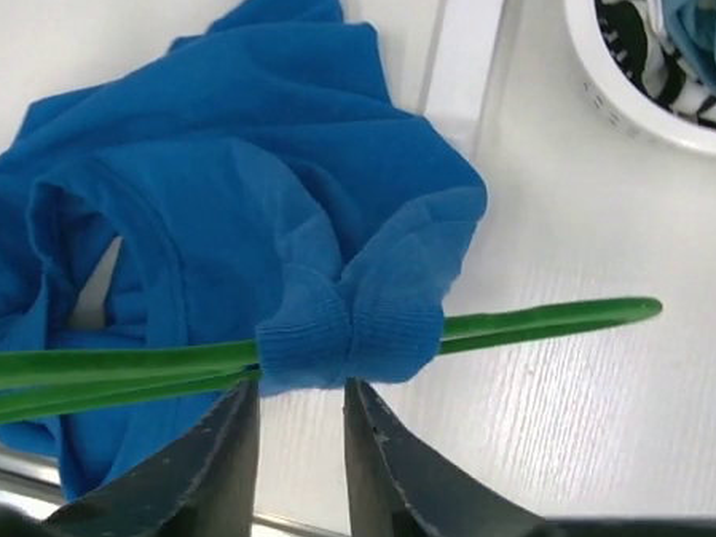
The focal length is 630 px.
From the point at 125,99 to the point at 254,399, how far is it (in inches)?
10.32

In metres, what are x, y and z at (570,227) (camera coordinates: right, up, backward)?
(0.114, 0.022, -0.346)

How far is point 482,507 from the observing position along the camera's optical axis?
0.076 m

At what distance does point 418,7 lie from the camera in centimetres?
35.9

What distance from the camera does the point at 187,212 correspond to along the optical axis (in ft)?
1.129

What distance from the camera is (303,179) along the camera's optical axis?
0.330m

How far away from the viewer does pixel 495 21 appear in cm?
33.7

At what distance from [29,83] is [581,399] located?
0.375 m

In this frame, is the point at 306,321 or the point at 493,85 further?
the point at 493,85

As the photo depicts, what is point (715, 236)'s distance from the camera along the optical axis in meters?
0.339

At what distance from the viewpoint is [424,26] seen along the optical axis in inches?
14.11

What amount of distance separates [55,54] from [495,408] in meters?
0.336

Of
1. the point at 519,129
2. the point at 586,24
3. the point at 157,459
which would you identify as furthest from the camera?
the point at 519,129

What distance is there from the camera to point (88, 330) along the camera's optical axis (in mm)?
363

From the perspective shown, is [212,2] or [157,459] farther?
[212,2]

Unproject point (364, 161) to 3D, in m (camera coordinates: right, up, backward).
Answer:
(0.003, 0.056, -0.333)

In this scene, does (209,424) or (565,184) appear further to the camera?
(565,184)

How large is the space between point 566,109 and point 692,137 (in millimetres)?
97

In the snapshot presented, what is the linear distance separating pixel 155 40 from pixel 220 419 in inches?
12.76

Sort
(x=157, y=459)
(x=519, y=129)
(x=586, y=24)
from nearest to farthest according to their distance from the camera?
(x=157, y=459)
(x=586, y=24)
(x=519, y=129)

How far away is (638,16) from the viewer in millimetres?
285

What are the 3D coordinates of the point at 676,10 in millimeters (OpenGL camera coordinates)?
(138, 112, -286)

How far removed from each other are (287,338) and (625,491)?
265 mm
